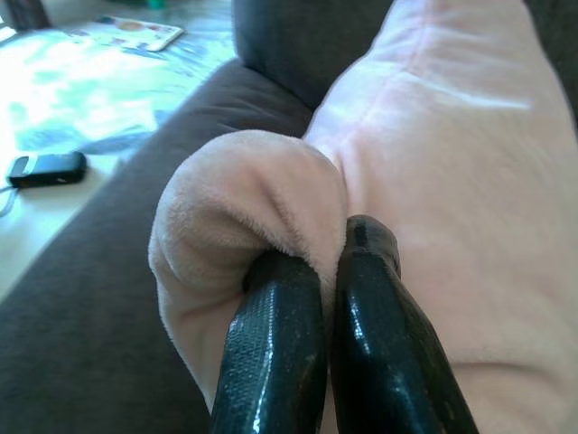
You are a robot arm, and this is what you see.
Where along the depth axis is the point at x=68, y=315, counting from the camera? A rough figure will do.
Maybe 25 cm.
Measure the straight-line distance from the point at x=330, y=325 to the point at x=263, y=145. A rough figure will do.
Best guess: 4 cm.
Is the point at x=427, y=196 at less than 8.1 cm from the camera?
nope
